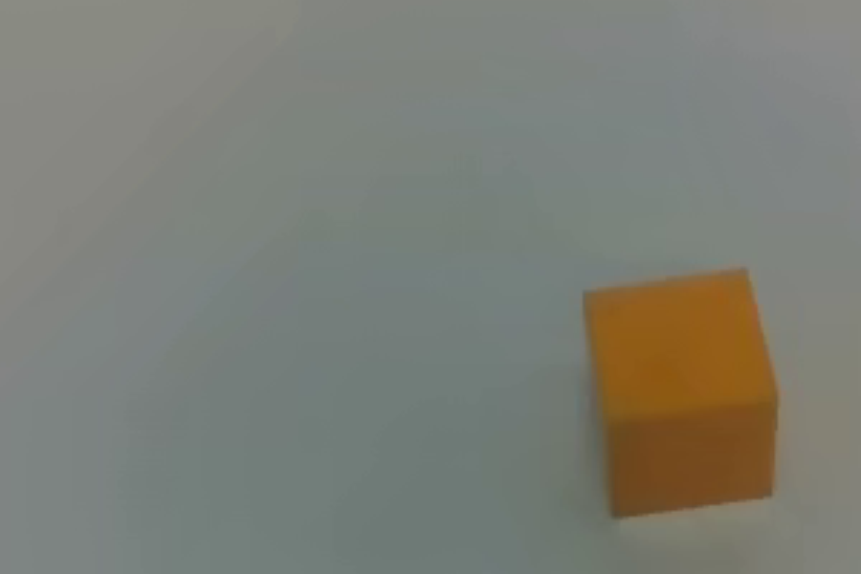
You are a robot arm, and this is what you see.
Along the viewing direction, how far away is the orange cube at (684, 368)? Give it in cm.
39.9 centimetres
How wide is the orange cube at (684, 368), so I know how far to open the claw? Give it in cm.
3.9 centimetres
